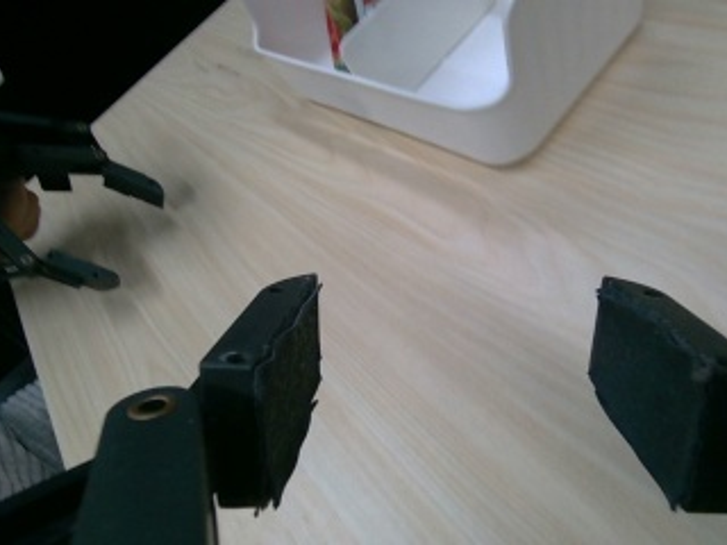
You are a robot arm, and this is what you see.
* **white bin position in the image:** column 516, row 107
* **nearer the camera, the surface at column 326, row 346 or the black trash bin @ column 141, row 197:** No black trash bin visible
